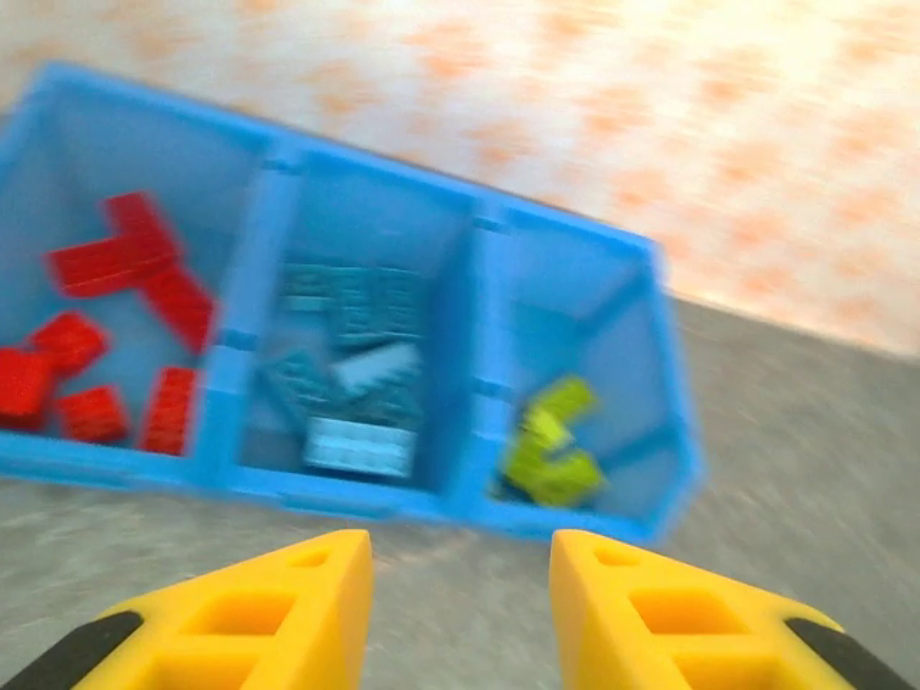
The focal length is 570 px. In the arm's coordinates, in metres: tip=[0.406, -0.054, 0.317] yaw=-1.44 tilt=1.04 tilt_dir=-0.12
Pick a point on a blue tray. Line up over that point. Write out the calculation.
Blue tray: pixel (541, 293)
Where the gripper would land: (269, 648)
Error right in the image ~ 0.195 m
Error up in the image ~ 0.293 m
Image right, in the arm's axes = (cos(yaw), sin(yaw)) = (cos(-1.44), sin(-1.44)) = (0.130, -0.991)
Image up, in the arm's axes = (-sin(yaw), cos(yaw)) = (0.991, 0.130)
Move = error right * image right + error up * image up = 0.195 * (0.130, -0.991) + 0.293 * (0.991, 0.130) = (0.316, -0.155) m
Goal = tip + move = (0.406, -0.054) + (0.316, -0.155) = (0.722, -0.209) m
Distance to move = sqrt(0.316**2 + (-0.155)**2) = 0.352 m
Lined up before moving (within 0.02 m)? 0.352 >= 0.02, so no
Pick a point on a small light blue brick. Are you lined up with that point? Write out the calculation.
Small light blue brick: pixel (339, 444)
Where the gripper would land: (269, 648)
Error right in the image ~ 0.022 m
Error up in the image ~ 0.117 m
Image right, in the arm's axes = (cos(yaw), sin(yaw)) = (cos(-1.44), sin(-1.44)) = (0.130, -0.991)
Image up, in the arm's axes = (-sin(yaw), cos(yaw)) = (0.991, 0.130)
Move = error right * image right + error up * image up = 0.022 * (0.130, -0.991) + 0.117 * (0.991, 0.130) = (0.119, -0.007) m
Goal = tip + move = (0.406, -0.054) + (0.119, -0.007) = (0.525, -0.061) m
Distance to move = sqrt(0.119**2 + (-0.007)**2) = 0.119 m
Lined up (within 0.02 m)? 0.119 >= 0.02, so no
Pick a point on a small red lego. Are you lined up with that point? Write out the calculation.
Small red lego: pixel (94, 416)
Where the gripper would land: (269, 648)
Error right in the image ~ -0.127 m
Error up in the image ~ 0.125 m
Image right, in the arm's axes = (cos(yaw), sin(yaw)) = (cos(-1.44), sin(-1.44)) = (0.130, -0.991)
Image up, in the arm's axes = (-sin(yaw), cos(yaw)) = (0.991, 0.130)
Move = error right * image right + error up * image up = -0.127 * (0.130, -0.991) + 0.125 * (0.991, 0.130) = (0.107, 0.142) m
Goal = tip + move = (0.406, -0.054) + (0.107, 0.142) = (0.513, 0.088) m
Distance to move = sqrt(0.107**2 + 0.142**2) = 0.178 m
Lined up (within 0.02 m)? 0.178 >= 0.02, so no
